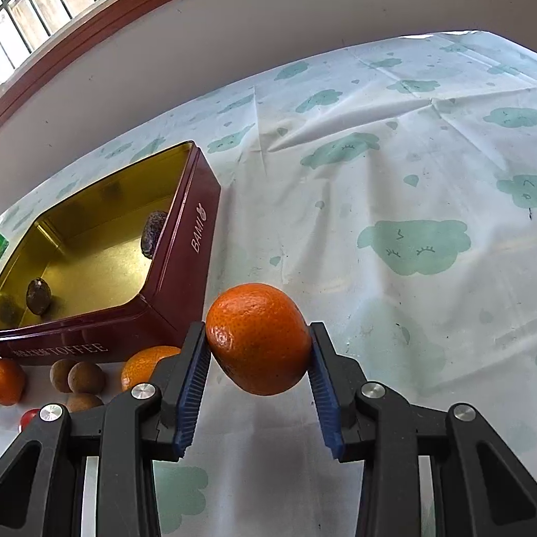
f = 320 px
Query: Any idea how wide the orange near (257, 328) is? Give it in millimetres. Just the number.
Result: 33
Query: what is distance of the orange near (257, 328) to the camera
Give it in millimetres. Just the number.
Result: 98
